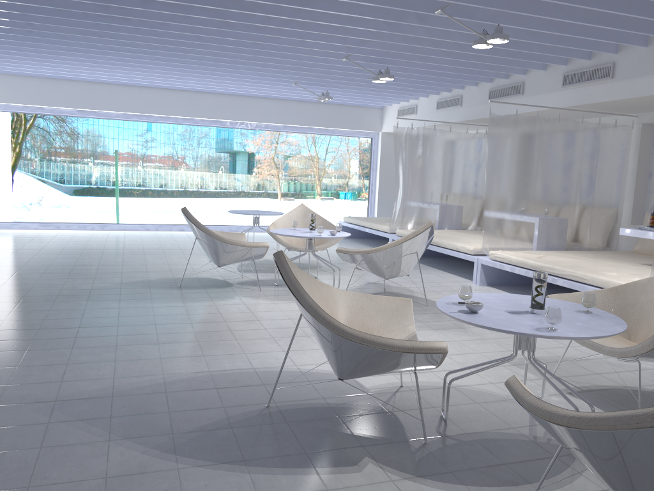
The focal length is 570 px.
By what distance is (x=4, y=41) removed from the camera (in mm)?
6649

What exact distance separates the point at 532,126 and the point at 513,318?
4.32 m

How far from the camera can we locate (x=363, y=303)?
3050 mm

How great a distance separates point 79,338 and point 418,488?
251 cm

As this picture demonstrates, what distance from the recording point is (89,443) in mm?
2280

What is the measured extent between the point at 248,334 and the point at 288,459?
5.71 feet

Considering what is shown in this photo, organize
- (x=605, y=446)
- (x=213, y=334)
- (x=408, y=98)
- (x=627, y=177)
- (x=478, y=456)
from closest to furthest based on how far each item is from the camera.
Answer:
1. (x=605, y=446)
2. (x=478, y=456)
3. (x=213, y=334)
4. (x=627, y=177)
5. (x=408, y=98)

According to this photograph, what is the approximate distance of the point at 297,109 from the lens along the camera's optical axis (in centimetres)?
1041

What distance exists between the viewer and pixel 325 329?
2.32m

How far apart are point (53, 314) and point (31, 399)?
5.46 ft

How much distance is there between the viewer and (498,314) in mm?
2529

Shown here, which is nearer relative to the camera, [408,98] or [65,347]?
[65,347]

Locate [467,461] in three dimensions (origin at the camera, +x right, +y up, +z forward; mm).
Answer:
(566, -867, 2278)

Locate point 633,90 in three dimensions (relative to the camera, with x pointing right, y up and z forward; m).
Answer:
(2.98, 1.50, 5.49)

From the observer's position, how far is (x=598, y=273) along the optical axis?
4790 millimetres

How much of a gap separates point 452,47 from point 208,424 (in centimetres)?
475

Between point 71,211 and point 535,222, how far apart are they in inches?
341

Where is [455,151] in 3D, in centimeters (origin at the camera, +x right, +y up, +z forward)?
(191, 140, 846)

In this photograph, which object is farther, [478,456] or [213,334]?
[213,334]

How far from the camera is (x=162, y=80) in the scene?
891cm

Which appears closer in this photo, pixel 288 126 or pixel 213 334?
pixel 213 334

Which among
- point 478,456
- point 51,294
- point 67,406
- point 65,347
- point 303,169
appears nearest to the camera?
point 478,456

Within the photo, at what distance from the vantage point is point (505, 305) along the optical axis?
2709mm
